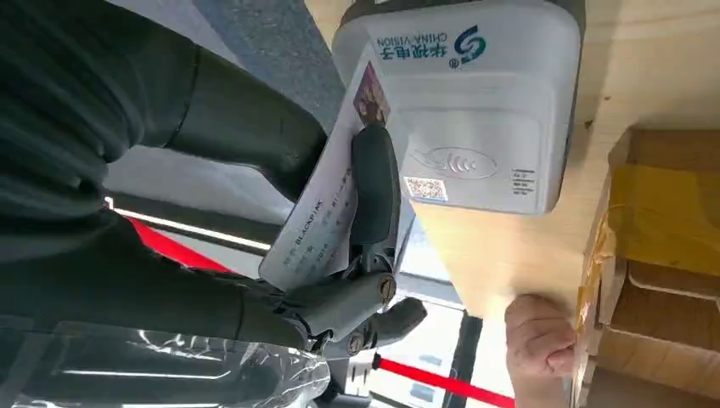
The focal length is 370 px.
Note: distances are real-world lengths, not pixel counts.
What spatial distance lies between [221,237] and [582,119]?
354.5 cm

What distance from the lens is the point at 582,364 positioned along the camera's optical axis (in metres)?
0.18

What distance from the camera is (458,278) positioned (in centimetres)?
44.6

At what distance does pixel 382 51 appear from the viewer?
0.426 ft

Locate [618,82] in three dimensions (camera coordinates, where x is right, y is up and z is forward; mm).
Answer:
(100, 48, 141)

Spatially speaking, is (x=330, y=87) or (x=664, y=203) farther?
(x=330, y=87)

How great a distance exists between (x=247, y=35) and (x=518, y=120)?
52.14 inches

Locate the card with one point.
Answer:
[326,199]

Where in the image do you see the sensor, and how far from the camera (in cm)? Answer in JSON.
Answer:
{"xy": [475, 103], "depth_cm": 13.3}

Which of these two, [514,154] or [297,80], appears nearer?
[514,154]

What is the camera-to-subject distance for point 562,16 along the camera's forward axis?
0.10 metres

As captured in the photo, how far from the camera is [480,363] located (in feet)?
10.66

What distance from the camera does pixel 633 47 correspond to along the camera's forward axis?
12.7 cm

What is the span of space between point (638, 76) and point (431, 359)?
358.0cm

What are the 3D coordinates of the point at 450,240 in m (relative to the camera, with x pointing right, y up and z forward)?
(0.083, -0.031, 0.341)

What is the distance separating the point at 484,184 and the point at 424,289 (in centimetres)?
336.0

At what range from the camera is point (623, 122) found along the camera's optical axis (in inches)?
6.19

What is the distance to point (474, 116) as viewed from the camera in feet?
0.46

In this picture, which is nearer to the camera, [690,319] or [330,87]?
[690,319]
